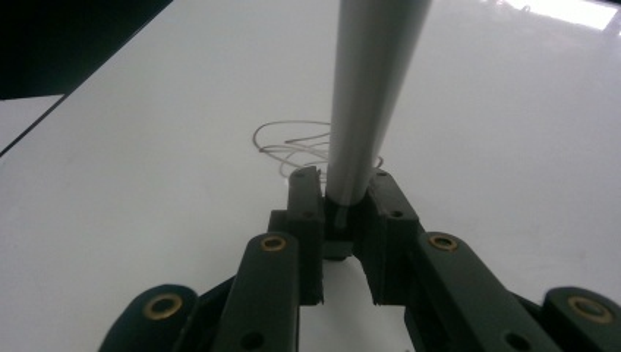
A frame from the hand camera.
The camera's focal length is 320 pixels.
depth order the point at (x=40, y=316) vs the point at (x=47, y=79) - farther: the point at (x=47, y=79)
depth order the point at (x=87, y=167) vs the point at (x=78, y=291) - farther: the point at (x=87, y=167)
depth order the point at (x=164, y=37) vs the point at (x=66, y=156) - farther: the point at (x=164, y=37)
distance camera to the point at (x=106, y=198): 16 cm
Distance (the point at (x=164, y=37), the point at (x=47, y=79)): 27 cm
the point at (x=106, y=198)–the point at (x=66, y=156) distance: 5 cm
